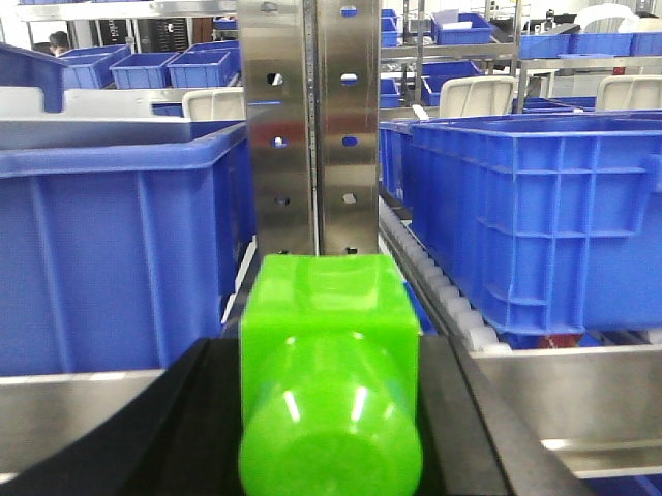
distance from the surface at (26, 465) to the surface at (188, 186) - 258 mm.
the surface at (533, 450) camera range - 72 mm.
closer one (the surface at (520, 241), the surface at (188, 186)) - The surface at (188, 186).
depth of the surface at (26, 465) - 390 mm.
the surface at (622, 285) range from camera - 410 mm.
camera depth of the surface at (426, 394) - 89 mm.
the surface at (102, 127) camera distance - 418 mm.
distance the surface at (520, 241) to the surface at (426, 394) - 333 mm.
